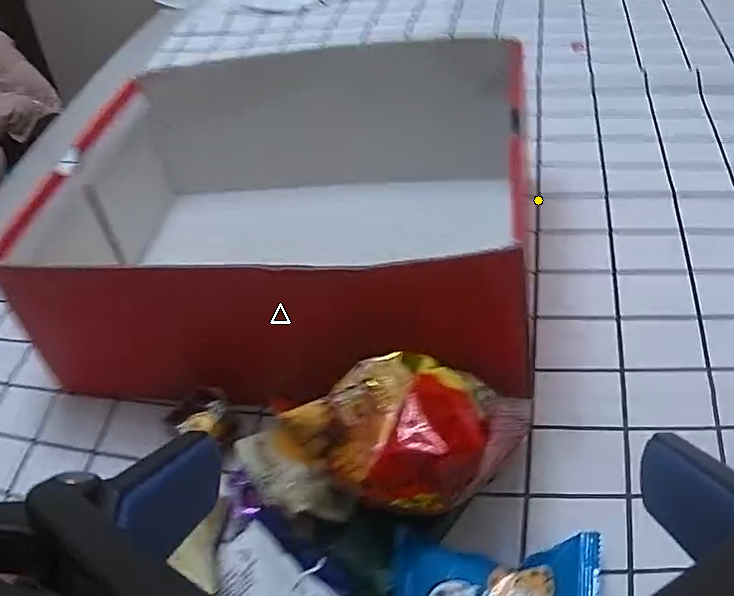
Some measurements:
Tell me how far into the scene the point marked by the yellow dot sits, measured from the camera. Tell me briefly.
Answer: The camera is 461 mm from the point marked by the yellow dot.
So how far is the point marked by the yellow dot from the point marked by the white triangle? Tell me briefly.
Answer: Somewhere around 228 mm.
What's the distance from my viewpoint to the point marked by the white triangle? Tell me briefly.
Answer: That's 308 mm.
